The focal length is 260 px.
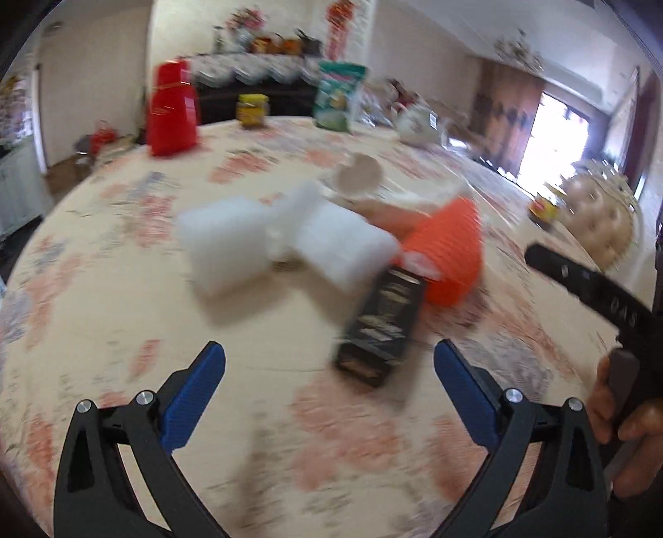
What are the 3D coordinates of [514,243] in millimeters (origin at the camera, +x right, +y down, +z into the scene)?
(310, -49, 349)

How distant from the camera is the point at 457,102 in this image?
4.056 meters

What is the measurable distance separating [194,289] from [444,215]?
0.231m

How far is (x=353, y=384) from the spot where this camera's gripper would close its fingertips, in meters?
0.049

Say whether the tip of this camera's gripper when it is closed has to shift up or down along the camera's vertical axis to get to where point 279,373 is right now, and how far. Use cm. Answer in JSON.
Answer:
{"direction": "down", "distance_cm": 3.1}

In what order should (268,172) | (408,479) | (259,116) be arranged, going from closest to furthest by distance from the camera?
(408,479), (268,172), (259,116)

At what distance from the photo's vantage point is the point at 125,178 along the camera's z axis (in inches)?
14.24

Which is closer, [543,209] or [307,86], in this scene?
[543,209]

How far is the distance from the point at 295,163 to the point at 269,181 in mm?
103

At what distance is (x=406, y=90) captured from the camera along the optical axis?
312.8 cm

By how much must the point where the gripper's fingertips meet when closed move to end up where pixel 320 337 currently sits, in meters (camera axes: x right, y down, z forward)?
(-0.007, 0.013, 0.051)

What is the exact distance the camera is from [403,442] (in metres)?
0.128

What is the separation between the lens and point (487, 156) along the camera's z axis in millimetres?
4385

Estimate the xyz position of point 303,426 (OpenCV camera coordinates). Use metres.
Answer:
(-0.016, 0.092, 0.131)

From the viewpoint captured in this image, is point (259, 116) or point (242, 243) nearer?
point (242, 243)

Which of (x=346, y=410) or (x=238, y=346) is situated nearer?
(x=346, y=410)

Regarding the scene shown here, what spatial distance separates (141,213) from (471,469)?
0.441 meters

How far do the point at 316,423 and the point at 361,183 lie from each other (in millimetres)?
204

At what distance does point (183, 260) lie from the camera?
0.219m

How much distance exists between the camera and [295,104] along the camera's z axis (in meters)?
2.156

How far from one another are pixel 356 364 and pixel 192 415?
0.331ft

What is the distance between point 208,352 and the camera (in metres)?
0.094

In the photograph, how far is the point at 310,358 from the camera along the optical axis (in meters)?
0.168

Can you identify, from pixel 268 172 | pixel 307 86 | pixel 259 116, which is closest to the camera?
pixel 268 172

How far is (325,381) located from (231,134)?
69.3cm

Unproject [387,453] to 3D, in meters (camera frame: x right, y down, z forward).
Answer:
(0.034, 0.108, 0.122)

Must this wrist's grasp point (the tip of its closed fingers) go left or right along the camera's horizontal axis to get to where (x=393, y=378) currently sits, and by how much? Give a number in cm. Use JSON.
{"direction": "right", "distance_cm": 4.4}
